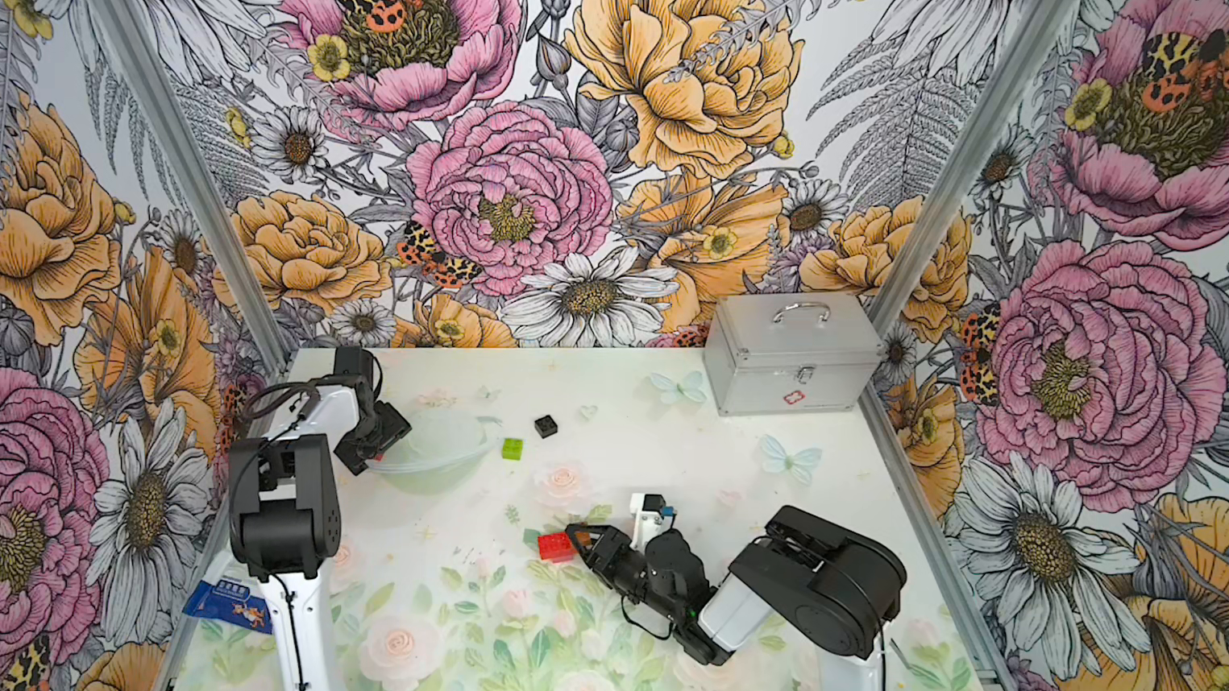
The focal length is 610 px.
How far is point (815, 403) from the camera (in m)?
1.13
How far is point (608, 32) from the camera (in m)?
0.83
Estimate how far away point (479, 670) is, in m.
0.85
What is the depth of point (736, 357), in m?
1.04
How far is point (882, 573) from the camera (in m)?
0.54
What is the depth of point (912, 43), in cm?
84.2
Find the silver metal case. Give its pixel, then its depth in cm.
(790, 353), 105.3 cm
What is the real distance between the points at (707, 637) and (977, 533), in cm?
53.6
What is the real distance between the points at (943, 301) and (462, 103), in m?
0.85
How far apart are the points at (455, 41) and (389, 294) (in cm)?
46.7
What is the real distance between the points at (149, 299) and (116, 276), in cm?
7.2
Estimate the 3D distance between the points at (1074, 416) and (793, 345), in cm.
38.7
